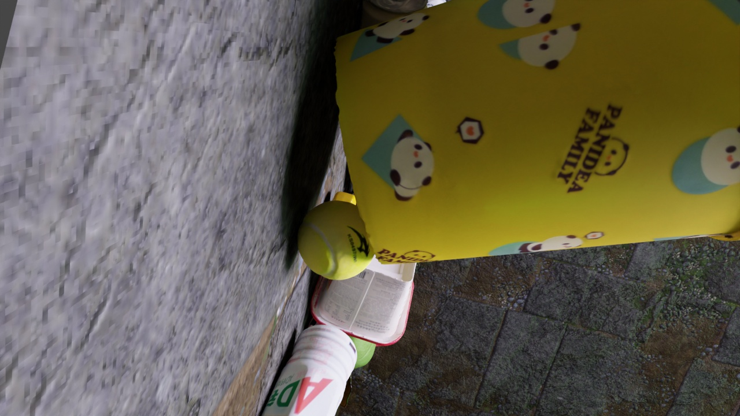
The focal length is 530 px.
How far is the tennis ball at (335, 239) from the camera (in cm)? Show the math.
Edge pixels: (334, 199), (334, 280)
Actual span ≈ 6.7 cm
Apparent span = 280 - 199 = 81 px
Depth = focal length * actual span / apparent span = 530 * 6.7 / 81 = 43.8 cm
